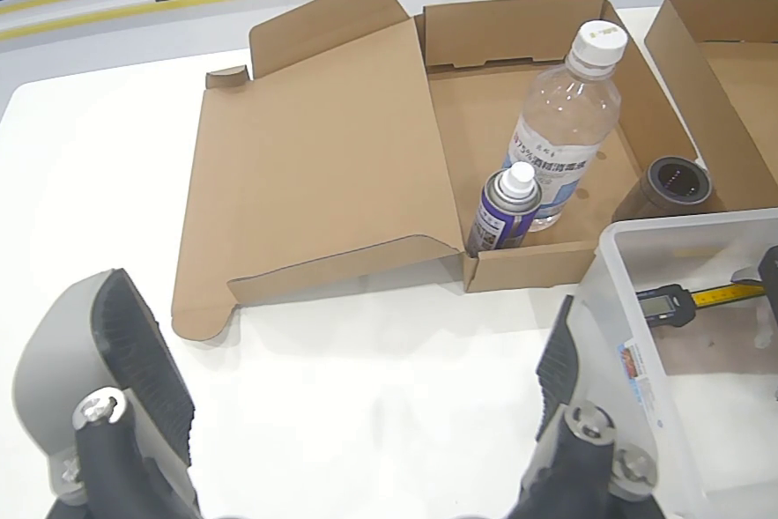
Is the breadth of the small spray can at [512, 194] smaller than 85 mm? Answer yes or no. yes
